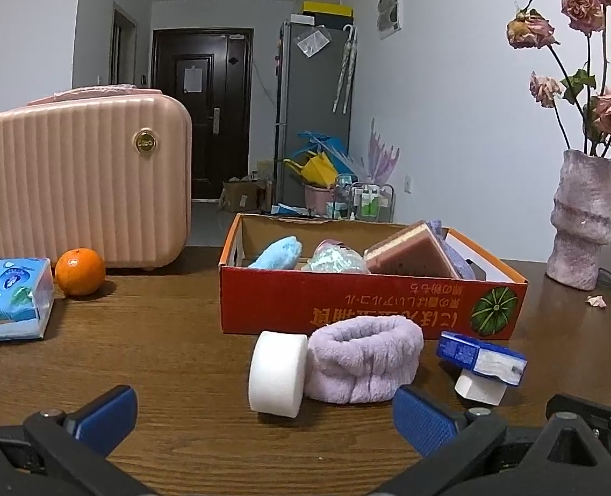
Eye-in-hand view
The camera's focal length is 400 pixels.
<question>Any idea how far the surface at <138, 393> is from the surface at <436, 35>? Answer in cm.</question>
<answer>183 cm.</answer>
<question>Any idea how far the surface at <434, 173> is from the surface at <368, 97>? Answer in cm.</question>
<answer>113 cm.</answer>
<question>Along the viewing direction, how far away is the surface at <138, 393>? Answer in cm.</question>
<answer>28 cm.</answer>
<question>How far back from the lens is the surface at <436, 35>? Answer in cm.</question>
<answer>156 cm.</answer>
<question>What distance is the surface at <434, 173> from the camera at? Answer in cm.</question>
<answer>169 cm.</answer>
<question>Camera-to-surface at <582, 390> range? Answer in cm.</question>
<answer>32 cm.</answer>
